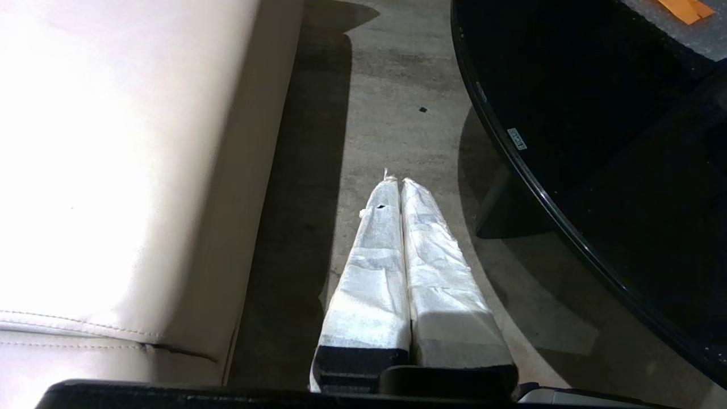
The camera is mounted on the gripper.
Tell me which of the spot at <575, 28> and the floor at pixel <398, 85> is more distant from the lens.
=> The floor at pixel <398, 85>.
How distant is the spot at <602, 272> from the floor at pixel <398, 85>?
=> 78.5 cm.
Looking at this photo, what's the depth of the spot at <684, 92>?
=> 42.0 cm.
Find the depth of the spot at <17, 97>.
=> 32.8 cm.
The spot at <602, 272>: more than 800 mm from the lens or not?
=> No.
